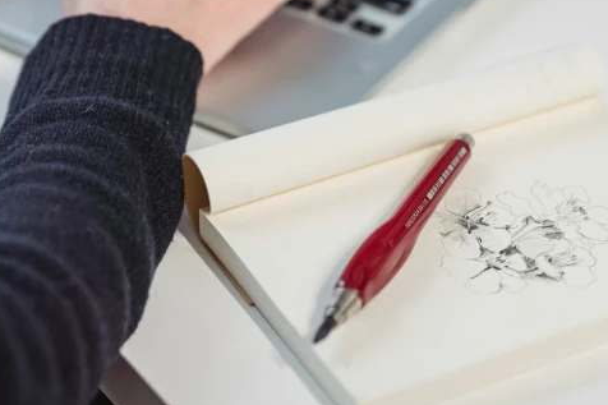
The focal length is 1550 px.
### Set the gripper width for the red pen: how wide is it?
1.7cm

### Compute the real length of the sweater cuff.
8.1cm

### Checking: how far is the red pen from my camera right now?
65.2cm

